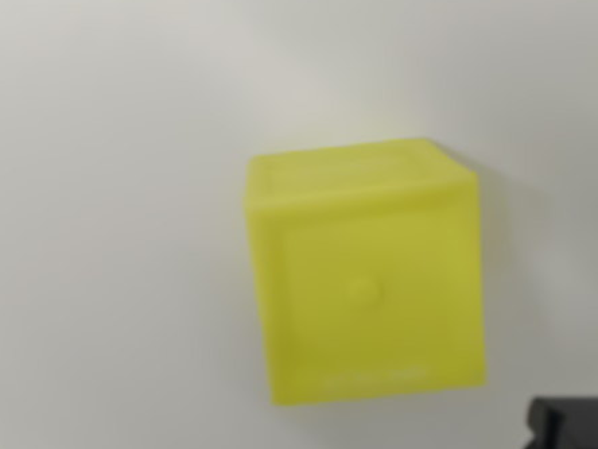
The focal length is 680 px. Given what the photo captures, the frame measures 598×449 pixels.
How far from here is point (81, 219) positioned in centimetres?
21.2

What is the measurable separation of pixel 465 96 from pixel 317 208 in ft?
0.23

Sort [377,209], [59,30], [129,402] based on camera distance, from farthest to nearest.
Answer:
[129,402], [59,30], [377,209]

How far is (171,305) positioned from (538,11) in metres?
0.14

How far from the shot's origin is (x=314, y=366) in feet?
0.58

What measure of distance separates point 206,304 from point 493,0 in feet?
0.41

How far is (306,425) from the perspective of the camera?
0.769 ft

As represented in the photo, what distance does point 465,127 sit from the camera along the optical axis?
0.687ft

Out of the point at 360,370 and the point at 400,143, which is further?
the point at 400,143

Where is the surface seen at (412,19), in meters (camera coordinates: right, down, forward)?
(0.033, -0.059, 0.200)

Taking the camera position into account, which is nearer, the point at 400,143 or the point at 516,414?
the point at 400,143

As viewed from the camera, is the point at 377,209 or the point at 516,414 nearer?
the point at 377,209

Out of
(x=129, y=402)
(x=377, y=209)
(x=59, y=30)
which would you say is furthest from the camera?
(x=129, y=402)

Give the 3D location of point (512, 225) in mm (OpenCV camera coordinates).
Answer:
(67, 0, 218)

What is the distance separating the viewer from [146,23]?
19.8 centimetres

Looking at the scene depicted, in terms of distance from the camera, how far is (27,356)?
0.22 meters

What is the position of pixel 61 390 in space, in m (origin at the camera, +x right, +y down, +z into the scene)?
(-0.080, 0.056, 0.227)

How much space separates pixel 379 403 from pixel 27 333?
12.0cm

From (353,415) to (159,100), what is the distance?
0.12 meters

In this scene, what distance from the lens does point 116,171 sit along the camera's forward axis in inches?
8.22

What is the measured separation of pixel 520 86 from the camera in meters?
0.21

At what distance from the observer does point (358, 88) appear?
0.20 m

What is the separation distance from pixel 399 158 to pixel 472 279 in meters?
0.04
